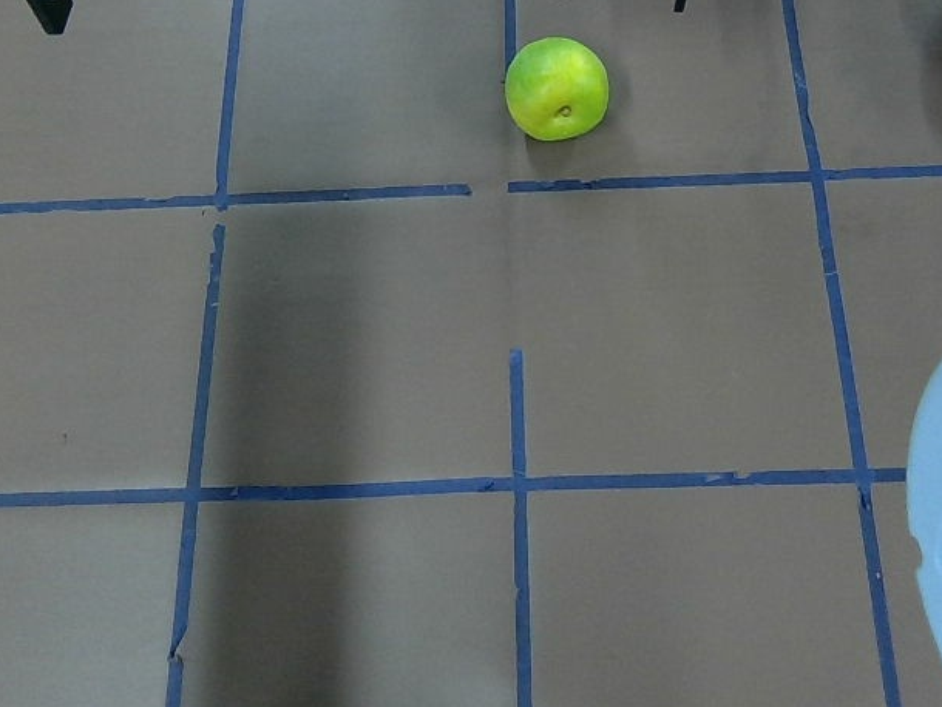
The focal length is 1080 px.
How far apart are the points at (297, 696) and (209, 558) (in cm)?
11.4
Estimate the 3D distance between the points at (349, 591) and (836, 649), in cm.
33.6
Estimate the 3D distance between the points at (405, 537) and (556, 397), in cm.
14.9
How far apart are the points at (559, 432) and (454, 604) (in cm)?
14.1
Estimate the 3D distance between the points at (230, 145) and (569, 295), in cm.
31.5
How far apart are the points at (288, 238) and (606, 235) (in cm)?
25.7
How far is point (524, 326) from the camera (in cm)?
83.3
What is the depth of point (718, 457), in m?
0.786
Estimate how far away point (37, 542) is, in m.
0.784
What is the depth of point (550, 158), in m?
0.898
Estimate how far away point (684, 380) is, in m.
0.808
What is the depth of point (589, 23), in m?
0.945
